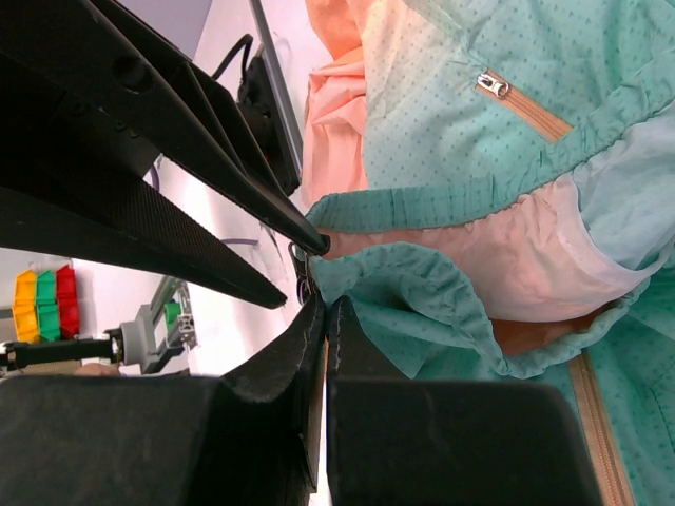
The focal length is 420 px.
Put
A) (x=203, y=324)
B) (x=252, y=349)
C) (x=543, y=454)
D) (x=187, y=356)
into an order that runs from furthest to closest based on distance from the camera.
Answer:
(x=187, y=356)
(x=203, y=324)
(x=252, y=349)
(x=543, y=454)

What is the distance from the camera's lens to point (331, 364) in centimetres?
8.5

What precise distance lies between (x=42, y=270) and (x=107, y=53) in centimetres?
251.1

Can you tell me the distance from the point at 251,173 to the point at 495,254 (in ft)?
0.32

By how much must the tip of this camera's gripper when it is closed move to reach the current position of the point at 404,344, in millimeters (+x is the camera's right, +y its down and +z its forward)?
(30, 21, 27)

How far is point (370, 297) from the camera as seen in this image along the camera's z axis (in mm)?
163

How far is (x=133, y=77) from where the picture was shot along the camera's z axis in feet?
0.34

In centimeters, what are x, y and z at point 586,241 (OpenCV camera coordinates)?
(8.1, -0.3, 13.8)

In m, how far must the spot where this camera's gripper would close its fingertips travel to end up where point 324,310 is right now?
0.03

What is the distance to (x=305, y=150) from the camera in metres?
0.41

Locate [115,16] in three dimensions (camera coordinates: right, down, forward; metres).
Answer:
(-0.071, -0.072, 0.126)

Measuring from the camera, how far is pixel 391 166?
275 mm

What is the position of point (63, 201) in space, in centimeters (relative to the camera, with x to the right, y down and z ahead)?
(-8.0, -1.4, 11.6)

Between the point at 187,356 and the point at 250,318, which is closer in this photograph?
the point at 250,318

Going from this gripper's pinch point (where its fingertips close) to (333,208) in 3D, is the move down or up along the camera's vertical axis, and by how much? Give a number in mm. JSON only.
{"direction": "up", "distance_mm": 36}

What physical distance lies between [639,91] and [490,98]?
3.88 inches

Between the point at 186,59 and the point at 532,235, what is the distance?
5.48 inches

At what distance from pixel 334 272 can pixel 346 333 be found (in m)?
0.04

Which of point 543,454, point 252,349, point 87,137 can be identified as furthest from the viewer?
point 252,349

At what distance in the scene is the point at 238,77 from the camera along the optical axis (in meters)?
0.59

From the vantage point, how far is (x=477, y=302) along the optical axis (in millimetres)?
155

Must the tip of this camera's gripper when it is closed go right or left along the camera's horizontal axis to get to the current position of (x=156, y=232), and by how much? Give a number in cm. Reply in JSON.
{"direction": "left", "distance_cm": 5.8}

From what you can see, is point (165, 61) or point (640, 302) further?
point (640, 302)

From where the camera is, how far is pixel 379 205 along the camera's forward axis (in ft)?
0.57

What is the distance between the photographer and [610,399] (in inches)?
6.91

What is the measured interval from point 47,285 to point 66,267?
149mm
